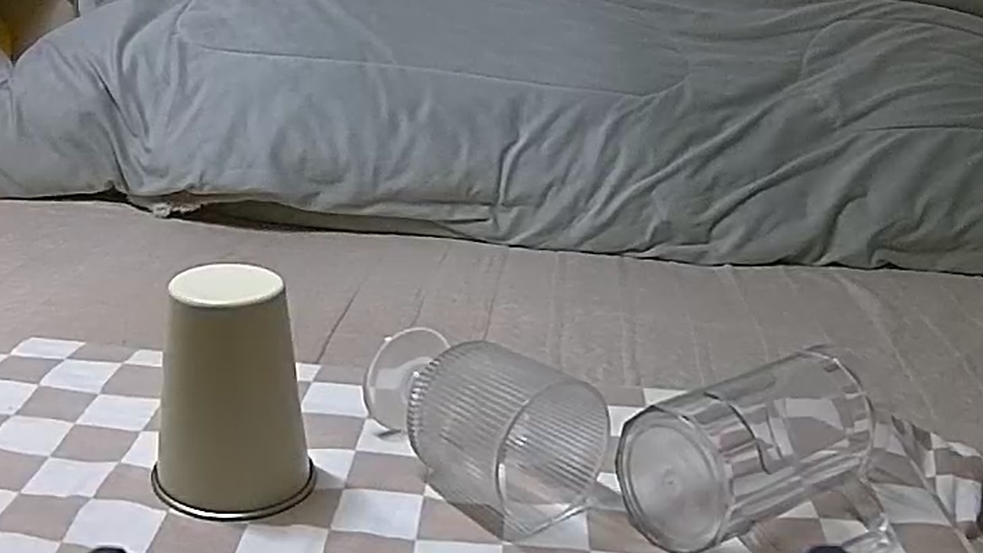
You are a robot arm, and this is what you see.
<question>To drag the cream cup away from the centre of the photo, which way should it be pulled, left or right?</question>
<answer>Left.</answer>
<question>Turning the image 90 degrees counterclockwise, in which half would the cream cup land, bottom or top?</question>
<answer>Bottom.</answer>
